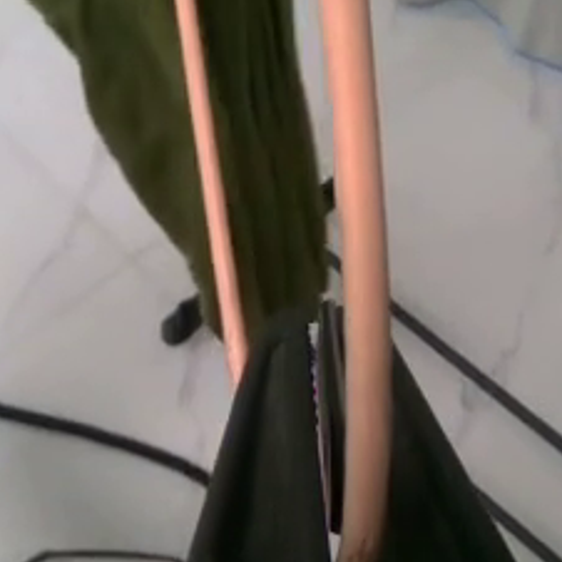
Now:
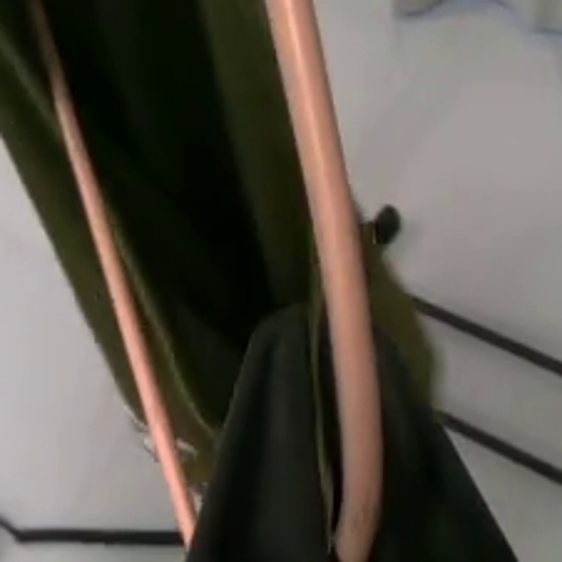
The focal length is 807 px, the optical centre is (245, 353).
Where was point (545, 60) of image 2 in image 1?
[520, 82]
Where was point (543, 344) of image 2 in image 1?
[447, 334]
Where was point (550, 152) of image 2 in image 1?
[501, 166]
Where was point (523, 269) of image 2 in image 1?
[447, 264]
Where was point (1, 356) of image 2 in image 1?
out of view
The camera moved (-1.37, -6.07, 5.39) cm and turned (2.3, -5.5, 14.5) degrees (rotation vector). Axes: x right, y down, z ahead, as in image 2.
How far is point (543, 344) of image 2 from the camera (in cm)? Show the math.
In image 1: (447, 334)
Lens distortion: small
Corrected for the turn = (447, 334) rotated by (-2.3, 5.5, -14.5) degrees = (523, 305)
Shift in y = 305 - 344 = -39 px
Pixels from centre = 305 - 353 = -48 px
Depth = (focal length · move down - pixels from centre · move ahead) / shift = (807 · (-6.07) - (-48) · 5.39) / (-39) = (-4898.49 - (-258.72)) / (-39) = -4639.77 / (-39) = 119.0 cm
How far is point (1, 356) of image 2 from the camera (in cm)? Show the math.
In image 1: out of view, so can't triangulate
Depth by eye ≈ 138.3 cm
